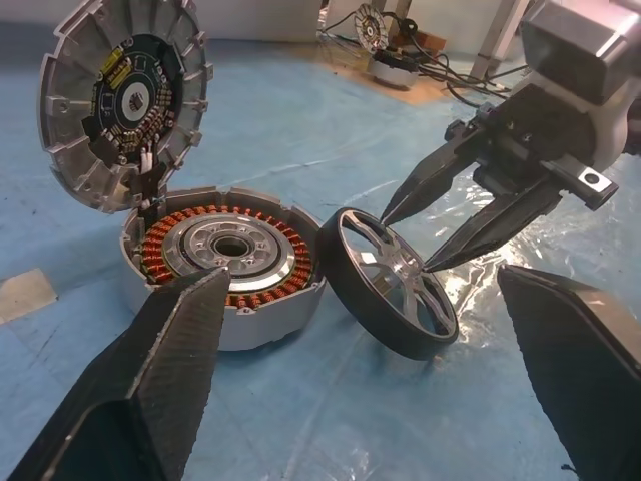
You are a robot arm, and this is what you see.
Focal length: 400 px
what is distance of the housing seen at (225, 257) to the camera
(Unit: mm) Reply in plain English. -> The camera sees the housing seen at (225, 257) at a depth of 171 millimetres.
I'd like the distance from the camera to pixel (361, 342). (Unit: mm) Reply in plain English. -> Relative to the camera, pixel (361, 342) sits at a depth of 198 millimetres.
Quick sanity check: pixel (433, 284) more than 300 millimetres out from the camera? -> nope
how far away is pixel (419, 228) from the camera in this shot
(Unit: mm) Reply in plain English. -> From the viewpoint of this photo, pixel (419, 228) is 309 millimetres away.
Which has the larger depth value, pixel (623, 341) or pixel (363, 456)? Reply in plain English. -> Of the two, pixel (623, 341) and pixel (363, 456), the farther is pixel (363, 456).
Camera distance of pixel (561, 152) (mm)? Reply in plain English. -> Pixel (561, 152) appears at a camera distance of 184 millimetres.
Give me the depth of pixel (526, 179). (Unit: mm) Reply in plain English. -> From the look of it, pixel (526, 179) is 196 millimetres from the camera.
